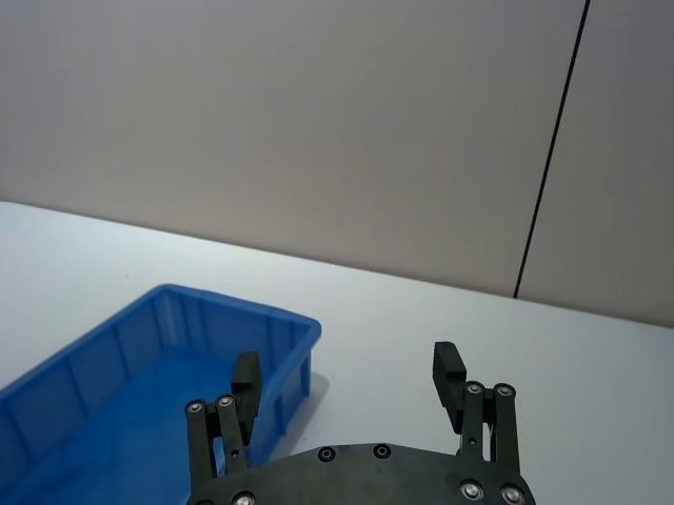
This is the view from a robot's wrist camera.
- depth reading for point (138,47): 59.1cm
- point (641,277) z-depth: 47.6cm
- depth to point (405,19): 45.9cm
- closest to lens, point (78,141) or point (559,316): Point (559,316)
